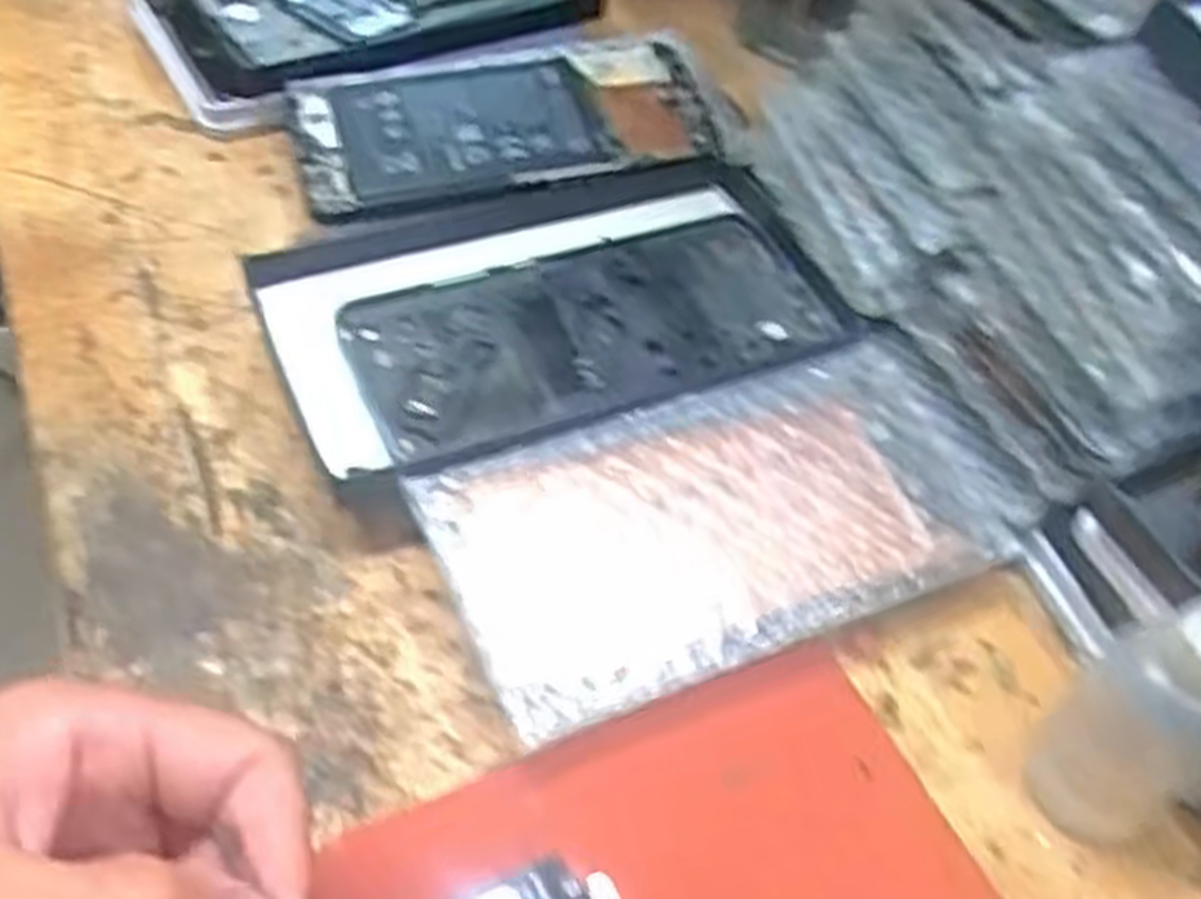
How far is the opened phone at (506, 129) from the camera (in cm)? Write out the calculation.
Edge pixels: (296, 159), (706, 90)
True size across the line of sight ≈ 16.7 cm
Apparent size = √((706 - 296)² + (159 - 90)²) = 416 px
Focal length ≈ 1190 px
Distance from the camera = focal length × true size / apparent size = 1190 × 16.7 / 416 = 47.8 cm
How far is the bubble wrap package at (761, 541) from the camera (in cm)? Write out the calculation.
Edge pixels: (465, 630), (985, 427)
True size across the line of sight ≈ 17.0 cm
Apparent size = √((985 - 465)² + (630 - 427)²) = 558 px
Distance from the camera = focal length × true size / apparent size = 1190 × 17.0 / 558 = 36.3 cm
